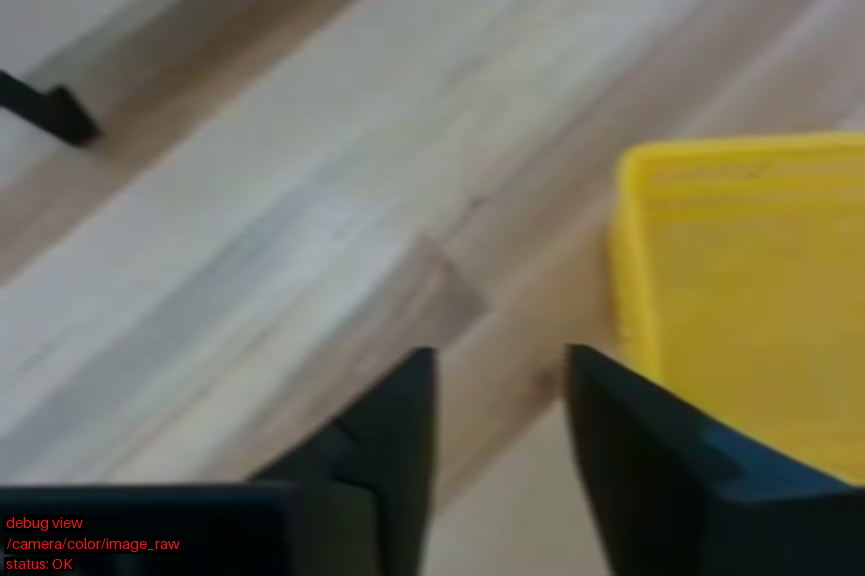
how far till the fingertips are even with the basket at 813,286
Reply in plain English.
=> 12.2 centimetres in the pointing direction.
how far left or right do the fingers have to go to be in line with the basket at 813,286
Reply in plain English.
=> Just about 14.0 centimetres to the right.
